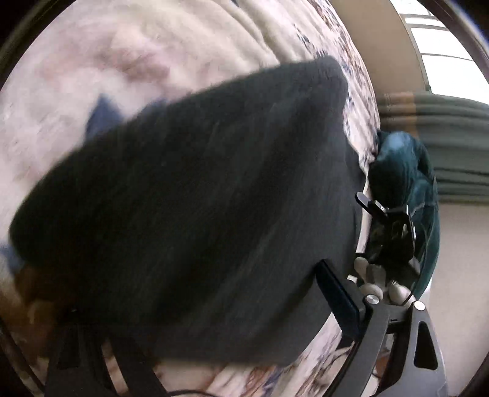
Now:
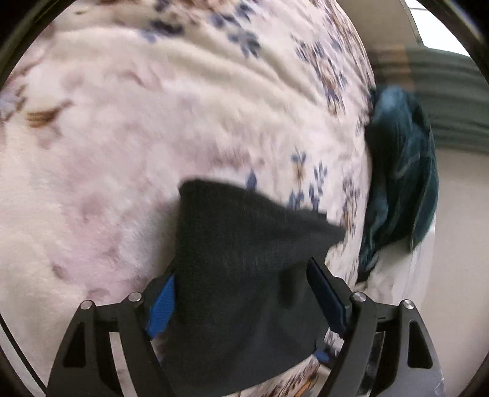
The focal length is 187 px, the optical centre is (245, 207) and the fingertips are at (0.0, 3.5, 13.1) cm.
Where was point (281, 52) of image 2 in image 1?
[270, 16]
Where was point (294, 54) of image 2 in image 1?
[291, 34]
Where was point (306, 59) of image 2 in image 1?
[308, 50]
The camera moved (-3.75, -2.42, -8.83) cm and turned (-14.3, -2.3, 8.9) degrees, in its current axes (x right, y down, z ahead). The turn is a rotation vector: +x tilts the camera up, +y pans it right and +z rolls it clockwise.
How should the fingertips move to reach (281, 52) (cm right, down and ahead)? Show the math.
Match in image 1: (270, 16)
Lens distortion: too large to triangulate
Depth by eye: about 14.8 cm
Right of the camera: about 3.9 cm
Down from the camera: about -16.8 cm
From the fingertips = (right, down, depth) - fingertips = (3.9, -16.8, 14.8) - (0.0, 3.5, 13.1) = (3.9, -20.3, 1.7) cm
Between the fingers? no
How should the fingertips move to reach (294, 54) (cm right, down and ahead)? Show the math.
Match in image 1: (291, 34)
Lens distortion: too large to triangulate
Depth by eye: about 16.6 cm
Right of the camera: about 6.1 cm
Down from the camera: about -18.8 cm
From the fingertips = (right, down, depth) - fingertips = (6.1, -18.8, 16.6) - (0.0, 3.5, 13.1) = (6.1, -22.3, 3.5) cm
Between the fingers? no
